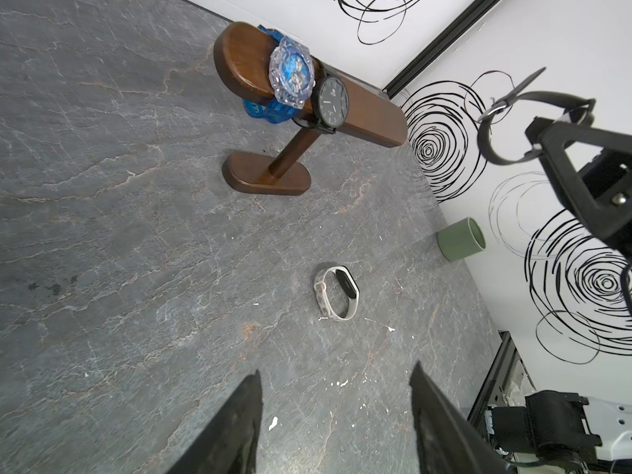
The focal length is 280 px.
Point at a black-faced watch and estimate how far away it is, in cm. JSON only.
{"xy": [330, 102], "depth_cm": 24.6}
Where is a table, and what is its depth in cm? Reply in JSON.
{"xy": [69, 193], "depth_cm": 22.2}
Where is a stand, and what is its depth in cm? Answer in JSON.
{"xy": [369, 116], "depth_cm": 30.1}
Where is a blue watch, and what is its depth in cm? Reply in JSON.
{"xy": [290, 73], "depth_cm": 20.7}
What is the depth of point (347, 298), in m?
0.388
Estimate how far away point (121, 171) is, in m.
0.254
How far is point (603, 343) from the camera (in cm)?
62.6
